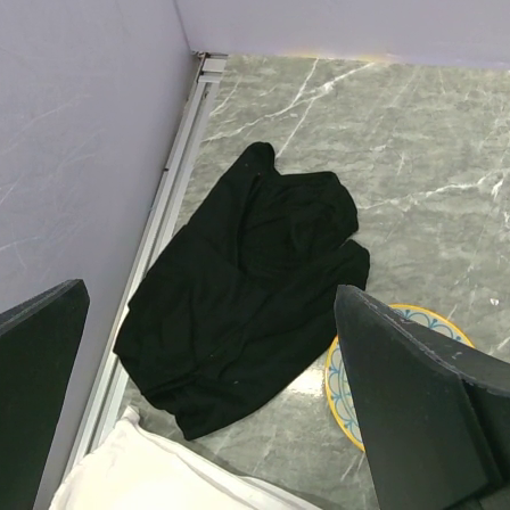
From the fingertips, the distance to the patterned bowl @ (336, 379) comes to 25 cm.
